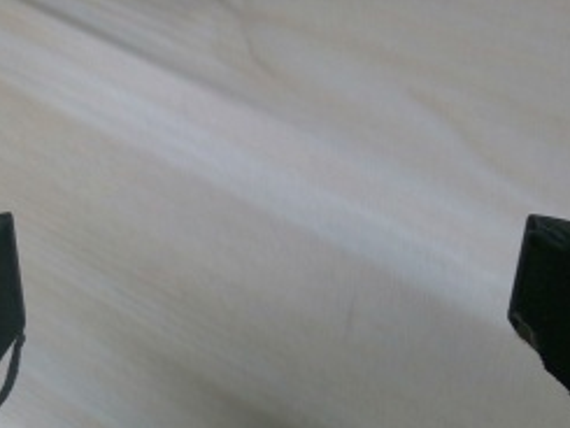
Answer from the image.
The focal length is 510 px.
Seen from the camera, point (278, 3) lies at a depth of 209 millimeters.
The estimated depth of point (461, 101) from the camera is 195 millimeters.
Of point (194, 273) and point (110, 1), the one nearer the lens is point (194, 273).
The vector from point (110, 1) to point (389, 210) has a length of 142 millimeters.
